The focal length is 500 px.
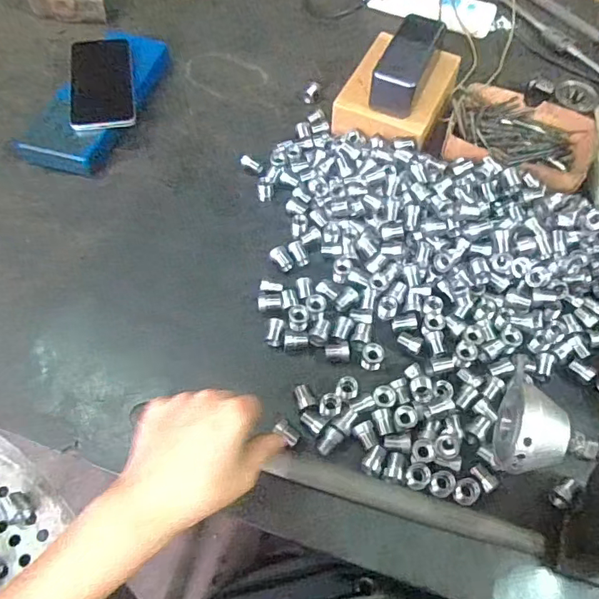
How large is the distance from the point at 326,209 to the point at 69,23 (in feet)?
1.734

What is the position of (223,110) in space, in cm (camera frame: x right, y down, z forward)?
(-10.3, -25.7, 69.5)

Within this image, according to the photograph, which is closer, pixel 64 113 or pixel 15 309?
pixel 15 309

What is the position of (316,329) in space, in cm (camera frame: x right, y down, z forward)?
(1.7, 2.9, 49.8)

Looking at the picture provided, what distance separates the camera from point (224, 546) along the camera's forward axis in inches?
37.35

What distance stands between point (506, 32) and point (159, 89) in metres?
0.539

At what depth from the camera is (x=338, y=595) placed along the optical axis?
1.693ft

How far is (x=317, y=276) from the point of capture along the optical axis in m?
0.538

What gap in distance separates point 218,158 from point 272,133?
0.083m

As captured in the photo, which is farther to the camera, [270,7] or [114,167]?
[270,7]

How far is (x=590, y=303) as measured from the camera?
523mm

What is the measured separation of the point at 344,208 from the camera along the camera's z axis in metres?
0.565

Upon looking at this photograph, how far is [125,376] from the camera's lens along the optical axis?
481mm

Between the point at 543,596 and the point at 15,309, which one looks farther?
the point at 15,309

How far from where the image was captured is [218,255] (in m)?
0.567

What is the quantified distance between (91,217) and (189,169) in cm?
13.3

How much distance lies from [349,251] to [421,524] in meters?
0.281

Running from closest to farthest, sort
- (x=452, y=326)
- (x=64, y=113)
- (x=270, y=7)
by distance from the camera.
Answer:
(x=452, y=326) < (x=64, y=113) < (x=270, y=7)

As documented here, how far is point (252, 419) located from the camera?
354 mm

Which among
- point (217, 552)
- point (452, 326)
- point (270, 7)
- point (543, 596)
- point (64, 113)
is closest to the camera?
point (543, 596)

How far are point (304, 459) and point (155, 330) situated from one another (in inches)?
7.86

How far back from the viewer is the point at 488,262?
519mm

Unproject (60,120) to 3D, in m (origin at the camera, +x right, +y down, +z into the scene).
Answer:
(-0.284, -0.213, 0.615)
